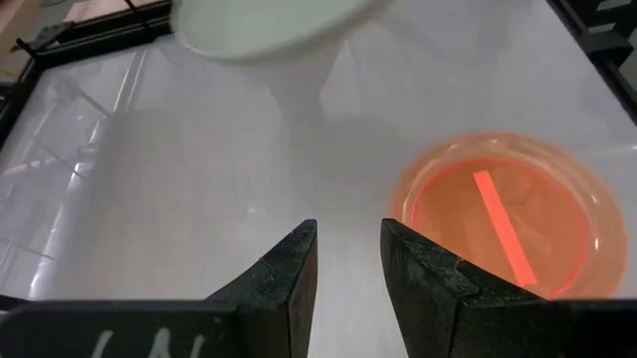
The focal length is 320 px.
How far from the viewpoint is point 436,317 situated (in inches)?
2.61

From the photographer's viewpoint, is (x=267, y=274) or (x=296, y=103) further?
(x=296, y=103)

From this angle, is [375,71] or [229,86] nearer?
[375,71]

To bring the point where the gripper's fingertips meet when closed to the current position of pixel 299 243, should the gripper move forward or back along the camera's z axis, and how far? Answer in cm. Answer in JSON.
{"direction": "back", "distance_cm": 2.4}

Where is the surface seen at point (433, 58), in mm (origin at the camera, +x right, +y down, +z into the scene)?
(123, -136, 351)

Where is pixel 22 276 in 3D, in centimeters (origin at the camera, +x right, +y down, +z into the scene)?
(-30.5, 9.7, 32.6)

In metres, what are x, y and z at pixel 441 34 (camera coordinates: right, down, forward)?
(0.137, -0.169, 0.365)

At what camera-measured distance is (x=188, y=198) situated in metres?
0.33

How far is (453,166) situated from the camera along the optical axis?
27.7 cm

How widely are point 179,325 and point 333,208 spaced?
10.02 inches

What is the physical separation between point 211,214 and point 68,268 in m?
0.16

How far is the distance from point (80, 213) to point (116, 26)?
0.34 meters

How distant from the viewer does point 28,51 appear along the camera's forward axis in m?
0.51

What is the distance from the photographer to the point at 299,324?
7.1 centimetres

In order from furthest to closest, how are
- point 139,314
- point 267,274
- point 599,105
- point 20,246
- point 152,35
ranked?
point 152,35 > point 20,246 > point 599,105 > point 267,274 > point 139,314

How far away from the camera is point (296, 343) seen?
2.74 inches

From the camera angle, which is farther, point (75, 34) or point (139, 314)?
point (75, 34)

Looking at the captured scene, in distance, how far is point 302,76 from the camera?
1.258 ft

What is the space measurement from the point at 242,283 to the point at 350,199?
0.752 ft

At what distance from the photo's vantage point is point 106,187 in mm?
363

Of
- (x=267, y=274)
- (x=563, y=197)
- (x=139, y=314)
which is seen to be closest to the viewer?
(x=139, y=314)

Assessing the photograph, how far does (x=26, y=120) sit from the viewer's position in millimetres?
463

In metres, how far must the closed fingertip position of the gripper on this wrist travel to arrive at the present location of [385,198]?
0.18

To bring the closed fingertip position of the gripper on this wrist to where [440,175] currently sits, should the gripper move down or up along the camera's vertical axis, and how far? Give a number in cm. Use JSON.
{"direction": "up", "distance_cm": 2.5}

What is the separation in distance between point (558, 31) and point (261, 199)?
351 millimetres

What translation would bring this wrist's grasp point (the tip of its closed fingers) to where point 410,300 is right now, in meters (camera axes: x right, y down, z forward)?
(0.012, 0.011, -0.029)

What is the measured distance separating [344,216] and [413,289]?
0.20 meters
